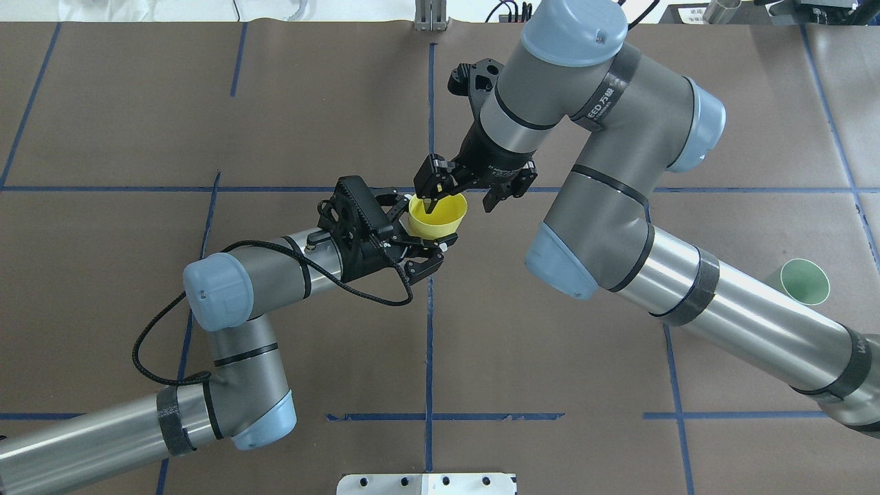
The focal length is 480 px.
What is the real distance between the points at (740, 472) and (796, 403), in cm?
15.0
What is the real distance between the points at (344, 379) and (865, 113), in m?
1.14
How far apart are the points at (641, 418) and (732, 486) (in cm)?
15.9
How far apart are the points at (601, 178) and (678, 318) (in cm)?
15.3
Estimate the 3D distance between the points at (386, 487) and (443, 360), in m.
0.20
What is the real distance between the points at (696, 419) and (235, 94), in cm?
102.5
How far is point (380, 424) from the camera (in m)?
0.75
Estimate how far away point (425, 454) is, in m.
0.74
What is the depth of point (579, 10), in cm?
37.9
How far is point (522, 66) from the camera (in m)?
0.43
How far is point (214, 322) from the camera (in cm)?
47.7
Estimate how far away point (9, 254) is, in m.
0.84
